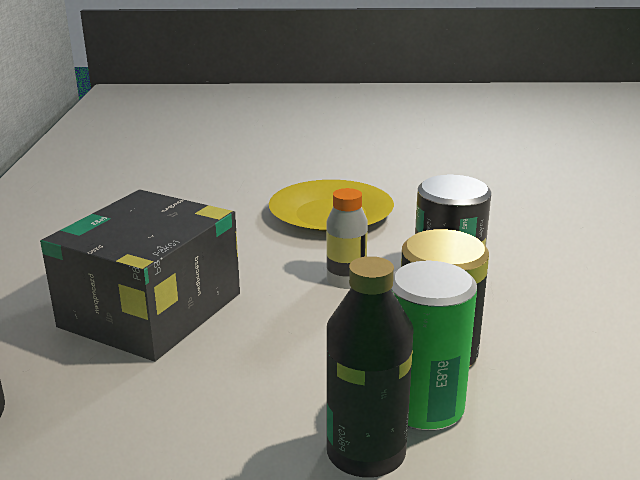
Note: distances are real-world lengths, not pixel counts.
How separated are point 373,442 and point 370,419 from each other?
0.069ft

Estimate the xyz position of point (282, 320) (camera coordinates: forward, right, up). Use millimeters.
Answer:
(749, -37, -79)

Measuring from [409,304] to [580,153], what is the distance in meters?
0.729

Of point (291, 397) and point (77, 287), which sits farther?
point (77, 287)

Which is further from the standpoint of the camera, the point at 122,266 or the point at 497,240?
the point at 497,240

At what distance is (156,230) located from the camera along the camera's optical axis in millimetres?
713

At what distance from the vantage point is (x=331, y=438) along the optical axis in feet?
1.840

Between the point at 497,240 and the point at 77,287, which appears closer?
the point at 77,287

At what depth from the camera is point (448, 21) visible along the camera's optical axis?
1.499 metres

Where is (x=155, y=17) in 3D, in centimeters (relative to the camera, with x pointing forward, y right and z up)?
(149.7, -32.4, 43.9)

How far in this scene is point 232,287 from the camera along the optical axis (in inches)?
30.62

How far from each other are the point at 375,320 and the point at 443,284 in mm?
82

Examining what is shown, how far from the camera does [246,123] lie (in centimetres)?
131.7

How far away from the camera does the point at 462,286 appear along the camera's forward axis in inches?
22.17

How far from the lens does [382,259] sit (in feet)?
1.713

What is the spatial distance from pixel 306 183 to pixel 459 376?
0.492 metres

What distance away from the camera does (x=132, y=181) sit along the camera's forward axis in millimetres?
1078

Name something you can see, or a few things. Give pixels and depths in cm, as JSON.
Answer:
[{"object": "plate", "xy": [318, 202], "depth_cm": 99.8}, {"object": "bottle", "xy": [368, 373], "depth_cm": 51.5}]
